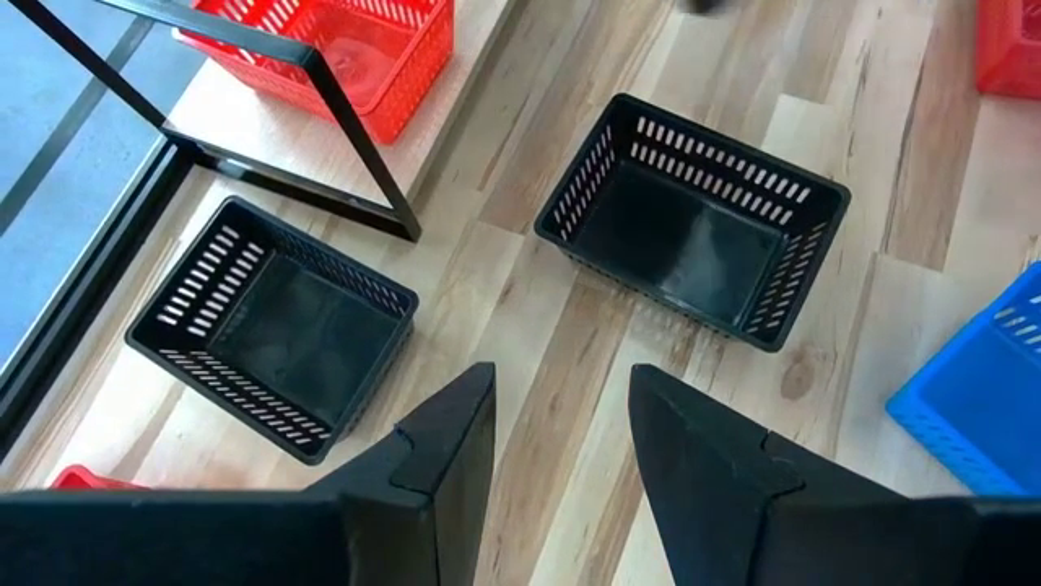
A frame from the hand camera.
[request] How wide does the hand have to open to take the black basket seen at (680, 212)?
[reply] 112 millimeters.
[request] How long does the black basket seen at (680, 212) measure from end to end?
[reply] 158 millimeters.
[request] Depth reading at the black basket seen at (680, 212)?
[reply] 375 millimeters.
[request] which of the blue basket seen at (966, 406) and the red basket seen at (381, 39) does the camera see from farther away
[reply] The red basket.
